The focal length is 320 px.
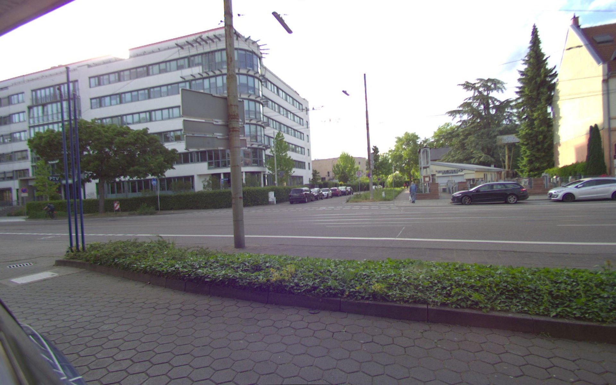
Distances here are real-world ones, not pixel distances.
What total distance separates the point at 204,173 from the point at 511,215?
35.9m

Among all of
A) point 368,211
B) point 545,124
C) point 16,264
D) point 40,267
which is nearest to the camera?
point 40,267

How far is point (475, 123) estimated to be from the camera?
76.5 m

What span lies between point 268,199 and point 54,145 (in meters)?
20.1

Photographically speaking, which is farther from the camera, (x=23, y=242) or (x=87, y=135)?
(x=87, y=135)

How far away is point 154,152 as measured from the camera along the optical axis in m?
32.1

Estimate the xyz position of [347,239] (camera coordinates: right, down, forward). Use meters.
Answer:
(1.50, 1.56, 10.76)

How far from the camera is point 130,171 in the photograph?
2998cm

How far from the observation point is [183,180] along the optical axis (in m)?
43.3

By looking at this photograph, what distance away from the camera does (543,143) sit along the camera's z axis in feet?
127

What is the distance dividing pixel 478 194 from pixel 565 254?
17.7 meters

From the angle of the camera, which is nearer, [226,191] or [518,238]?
[518,238]

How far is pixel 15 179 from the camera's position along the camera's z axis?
2126 inches

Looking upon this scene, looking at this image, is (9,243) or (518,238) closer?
(518,238)

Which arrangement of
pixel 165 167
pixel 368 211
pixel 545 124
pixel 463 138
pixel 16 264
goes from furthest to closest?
pixel 463 138, pixel 545 124, pixel 165 167, pixel 368 211, pixel 16 264

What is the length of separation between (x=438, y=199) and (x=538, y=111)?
20693mm

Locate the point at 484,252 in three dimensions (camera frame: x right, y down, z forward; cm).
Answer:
(414, 135, 731)

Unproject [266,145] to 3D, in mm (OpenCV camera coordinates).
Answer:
(-6089, -7365, 52638)

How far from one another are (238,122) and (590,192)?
77.4 feet

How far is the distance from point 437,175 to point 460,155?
108ft

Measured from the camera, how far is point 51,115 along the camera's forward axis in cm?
4975

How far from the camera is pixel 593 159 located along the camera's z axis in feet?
86.5

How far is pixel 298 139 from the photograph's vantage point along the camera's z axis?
220 ft
